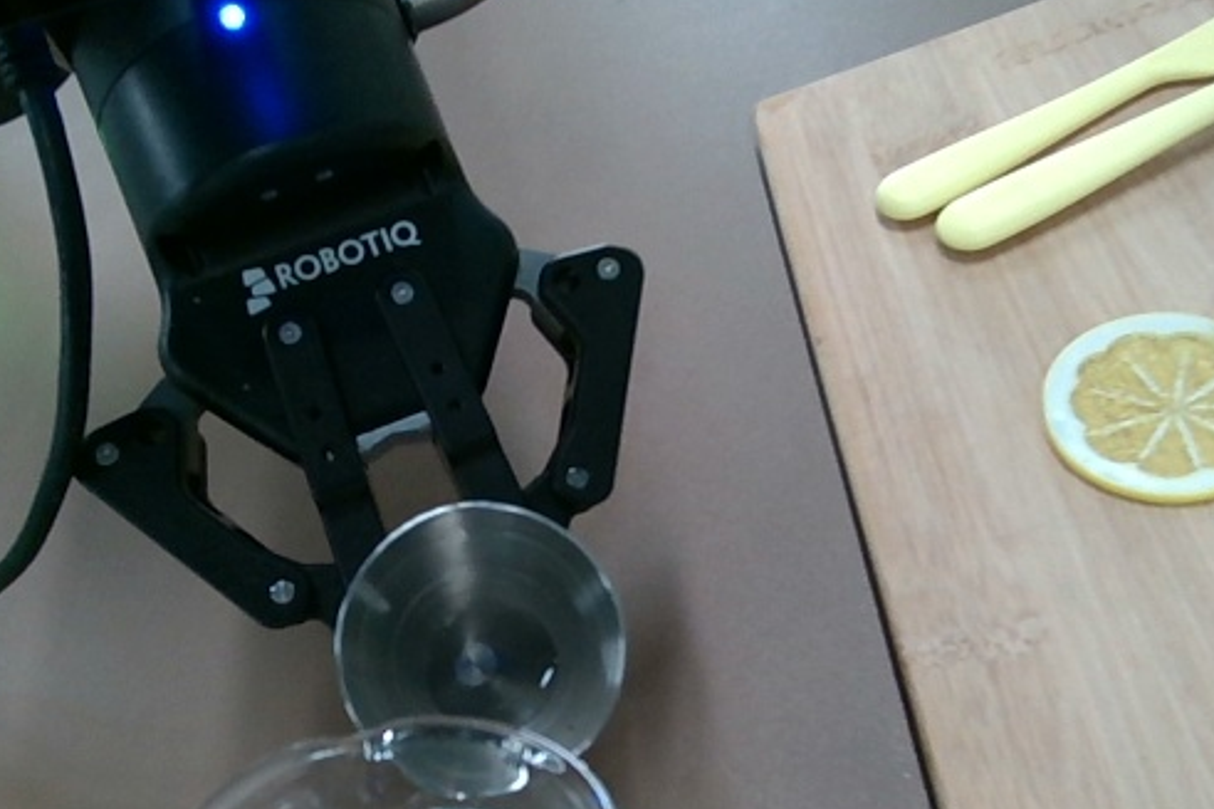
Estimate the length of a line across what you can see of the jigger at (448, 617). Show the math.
Real size ≈ 5.6 cm
Edges: (342, 605), (627, 638)
Size in pixels = √((627 − 342)² + (638 − 605)²) = 287 px
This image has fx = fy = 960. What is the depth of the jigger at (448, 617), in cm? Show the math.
Depth = focal length × real size / size in pixels = 960 × 5.6 / 287 = 18.7 cm
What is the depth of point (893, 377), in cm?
28.8
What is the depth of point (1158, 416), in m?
0.248
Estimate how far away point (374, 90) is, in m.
0.198
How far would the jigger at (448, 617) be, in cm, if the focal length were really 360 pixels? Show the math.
Depth = focal length × real size / size in pixels = 360 × 5.6 / 287 = 7.0 cm
